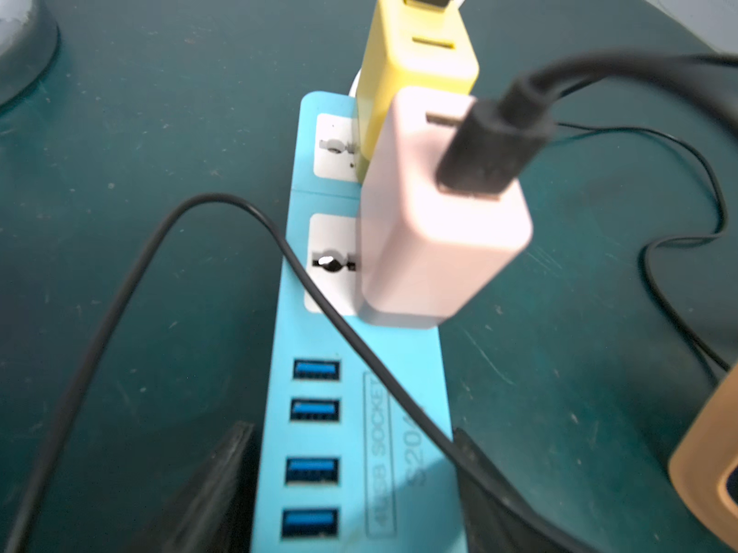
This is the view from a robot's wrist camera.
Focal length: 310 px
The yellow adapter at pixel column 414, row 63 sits 3.2 inches from the camera.
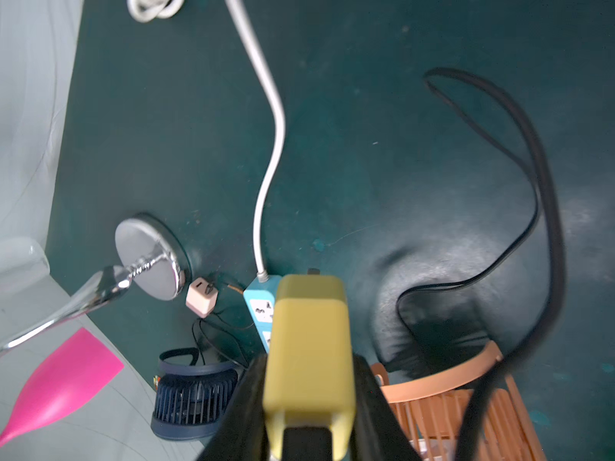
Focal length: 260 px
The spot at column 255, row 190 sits 11.8 inches from the camera.
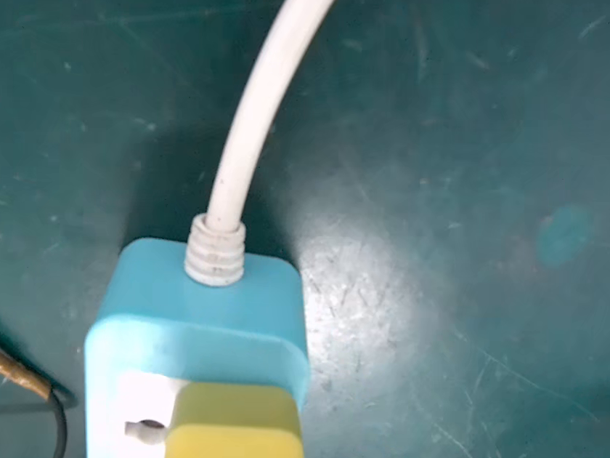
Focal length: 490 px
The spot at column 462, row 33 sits 5.4 inches from the camera.
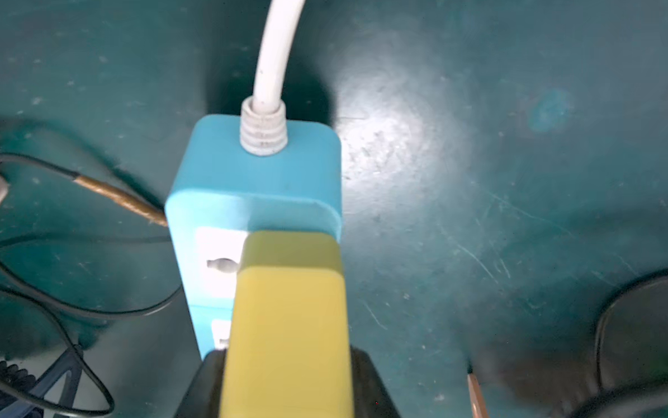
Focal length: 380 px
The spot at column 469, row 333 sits 8.5 inches from the camera.
